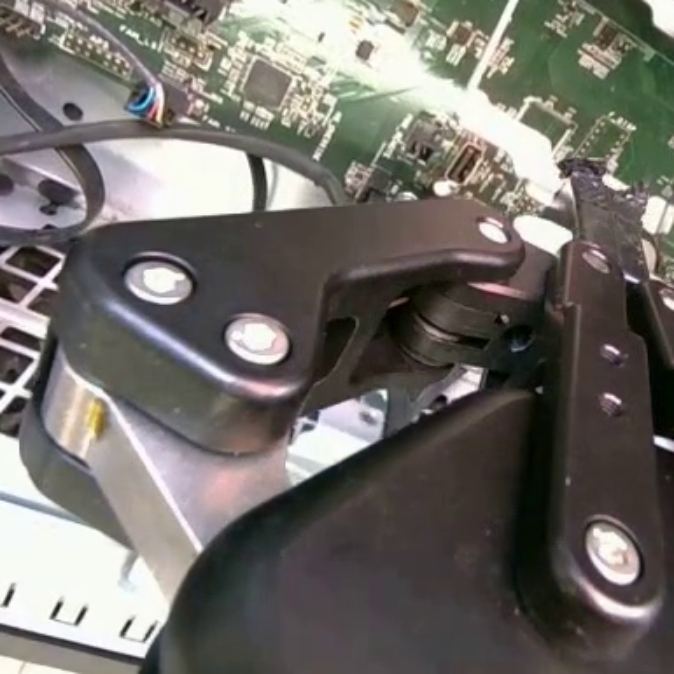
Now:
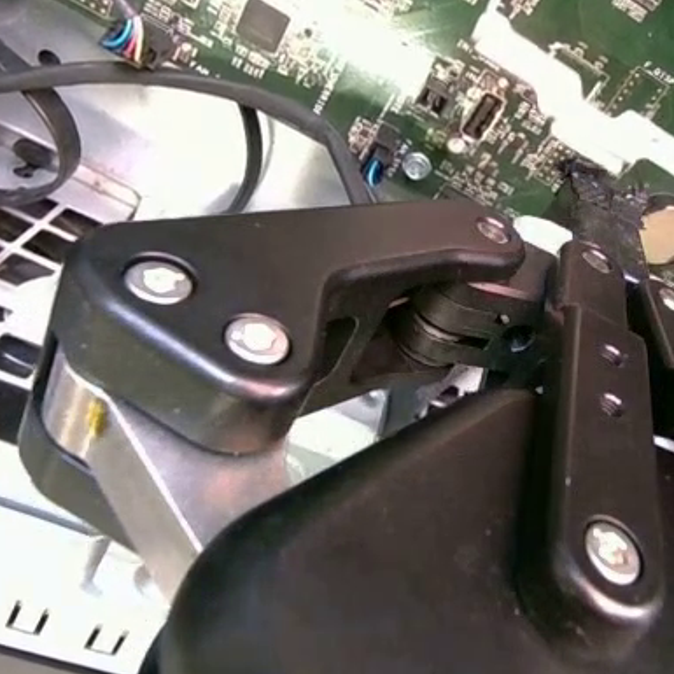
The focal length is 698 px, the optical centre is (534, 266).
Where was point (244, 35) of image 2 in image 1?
[250, 93]
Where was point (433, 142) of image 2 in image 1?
[421, 182]
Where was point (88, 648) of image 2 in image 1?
[122, 636]
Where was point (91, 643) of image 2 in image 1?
[125, 632]
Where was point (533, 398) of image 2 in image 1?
on the gripper
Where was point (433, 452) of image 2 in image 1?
on the gripper
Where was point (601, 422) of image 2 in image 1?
on the gripper
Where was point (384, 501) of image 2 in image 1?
on the gripper
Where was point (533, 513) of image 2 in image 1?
on the gripper
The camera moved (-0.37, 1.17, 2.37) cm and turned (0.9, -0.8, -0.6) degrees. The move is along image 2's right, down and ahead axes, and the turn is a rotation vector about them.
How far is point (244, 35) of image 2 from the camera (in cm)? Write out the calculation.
Same point in image 1: (250, 93)
Lens distortion: small
Without the rotation = (250, 93) rotated by (-0.9, 0.8, 0.6) degrees = (264, 103)
Shift in y = 103 − 35 = 68 px
Pixels from centre = 103 − 266 = -163 px
Depth = (focal length × move down − pixels from centre × move ahead) ÷ shift = (698 × 1.17 − (-163) × 2.37) ÷ 68 = (816.66 − (-386.31)) ÷ 68 = 1202.97 ÷ 68 = 17.7 cm
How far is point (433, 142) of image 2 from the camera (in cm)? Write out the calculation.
Same point in image 1: (421, 182)
Lens distortion: small
Without the rotation = (421, 182) rotated by (-0.9, 0.8, 0.6) degrees = (432, 192)
Shift in y = 192 − 142 = 50 px
Pixels from centre = 192 − 266 = -74 px
Depth = (focal length × move down − pixels from centre × move ahead) ÷ shift = (698 × 1.17 − (-74) × 2.37) ÷ 50 = (816.66 − (-175.38)) ÷ 50 = 992.04 ÷ 50 = 19.8 cm
